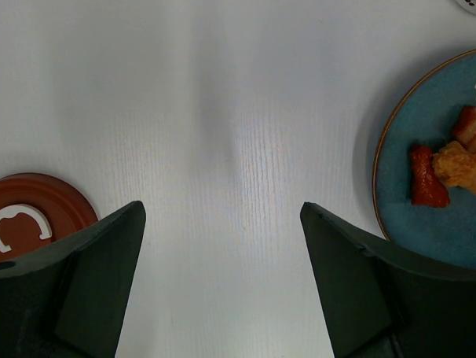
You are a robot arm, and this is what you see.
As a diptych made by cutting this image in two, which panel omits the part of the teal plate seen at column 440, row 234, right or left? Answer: Left.
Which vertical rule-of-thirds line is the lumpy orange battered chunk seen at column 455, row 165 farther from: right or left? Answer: Left.
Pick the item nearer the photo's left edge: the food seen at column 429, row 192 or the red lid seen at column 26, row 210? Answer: The red lid.
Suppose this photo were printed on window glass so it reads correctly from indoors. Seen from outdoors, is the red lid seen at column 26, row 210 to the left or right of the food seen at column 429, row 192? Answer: Right.
